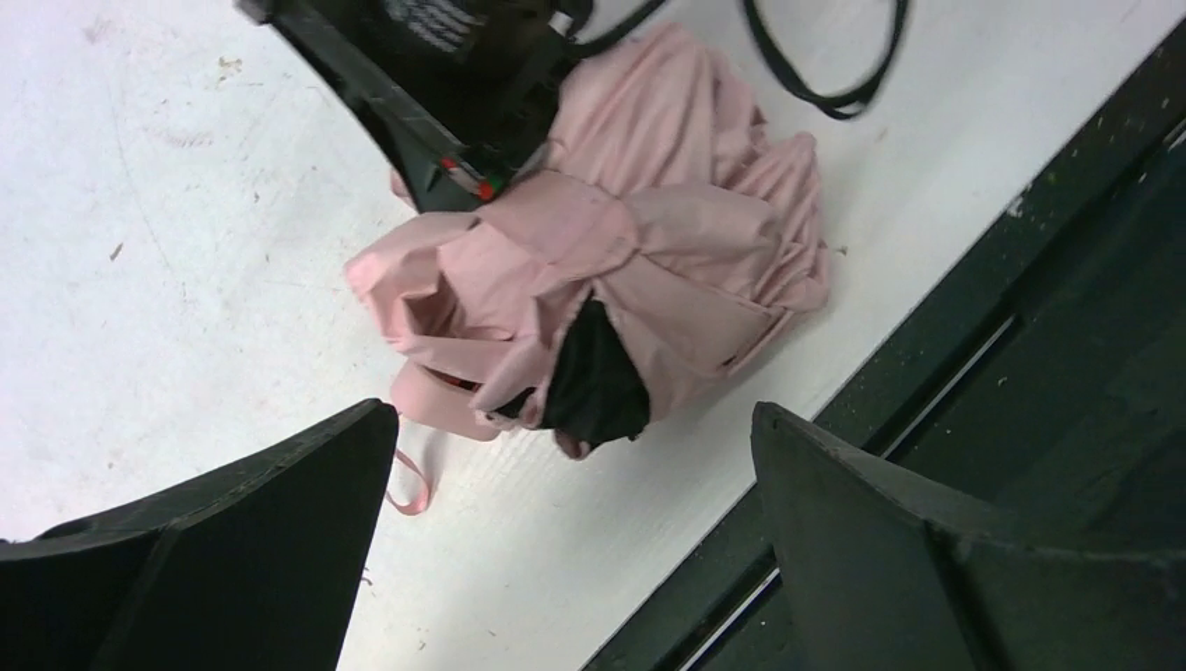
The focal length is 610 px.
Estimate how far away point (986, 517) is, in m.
0.076
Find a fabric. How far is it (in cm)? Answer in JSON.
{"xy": [656, 227], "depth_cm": 18.9}
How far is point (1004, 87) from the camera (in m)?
0.240
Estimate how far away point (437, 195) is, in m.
0.253
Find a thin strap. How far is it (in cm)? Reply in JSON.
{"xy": [842, 105], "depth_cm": 25.4}
